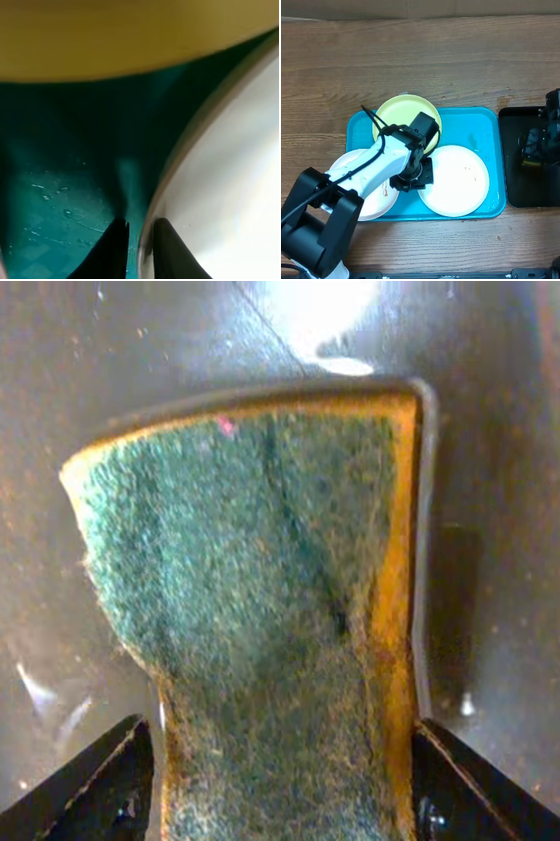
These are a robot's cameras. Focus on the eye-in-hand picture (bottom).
the sponge @ column 253, row 594 from gripper fingertips: 3.3 centimetres
